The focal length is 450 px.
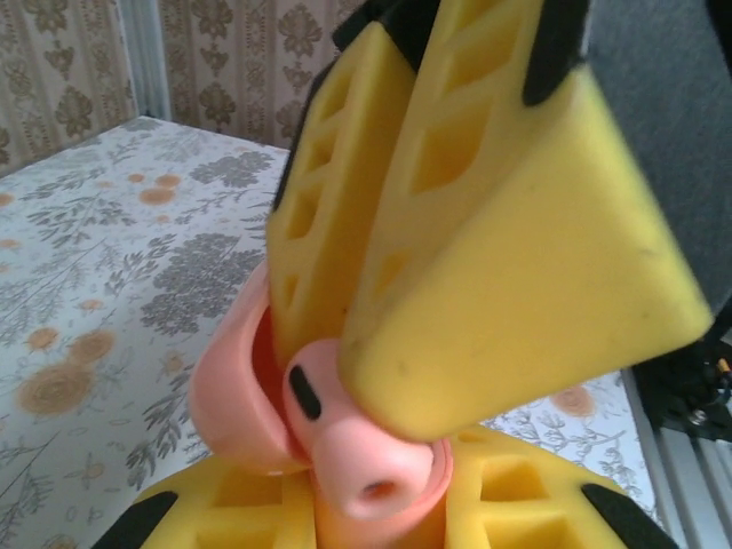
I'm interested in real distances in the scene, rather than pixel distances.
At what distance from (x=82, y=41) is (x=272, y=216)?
0.735 metres

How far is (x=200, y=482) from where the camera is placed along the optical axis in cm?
6.3

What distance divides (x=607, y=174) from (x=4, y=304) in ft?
1.527

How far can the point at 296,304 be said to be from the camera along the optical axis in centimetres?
6.4

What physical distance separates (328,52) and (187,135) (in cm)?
25.2

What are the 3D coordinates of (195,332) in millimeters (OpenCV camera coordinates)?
(-148, 48, 376)

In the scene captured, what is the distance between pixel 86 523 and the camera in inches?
9.91

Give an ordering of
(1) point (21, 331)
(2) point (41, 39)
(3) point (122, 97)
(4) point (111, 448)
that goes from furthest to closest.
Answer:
(3) point (122, 97), (2) point (41, 39), (1) point (21, 331), (4) point (111, 448)

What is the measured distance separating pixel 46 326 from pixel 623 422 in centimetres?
48.0

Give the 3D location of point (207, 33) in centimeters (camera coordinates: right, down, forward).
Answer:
(-25.4, -37.8, 69.1)

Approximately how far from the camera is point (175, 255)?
45.2cm

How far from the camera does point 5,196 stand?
1.608 ft

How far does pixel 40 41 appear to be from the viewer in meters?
0.564

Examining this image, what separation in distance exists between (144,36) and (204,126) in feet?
0.517

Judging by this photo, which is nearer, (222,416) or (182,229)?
(222,416)

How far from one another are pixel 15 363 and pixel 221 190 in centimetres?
30.6

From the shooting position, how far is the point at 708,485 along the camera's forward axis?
13.04 inches

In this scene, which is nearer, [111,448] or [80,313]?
[111,448]

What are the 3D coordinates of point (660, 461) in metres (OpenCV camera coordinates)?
(0.225, 0.144, 0.341)

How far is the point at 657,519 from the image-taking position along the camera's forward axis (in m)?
0.302

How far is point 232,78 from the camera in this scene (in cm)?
72.2

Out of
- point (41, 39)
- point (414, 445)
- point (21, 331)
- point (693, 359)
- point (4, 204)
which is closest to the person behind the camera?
point (414, 445)

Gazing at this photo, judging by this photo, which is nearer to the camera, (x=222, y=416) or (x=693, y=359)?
(x=222, y=416)
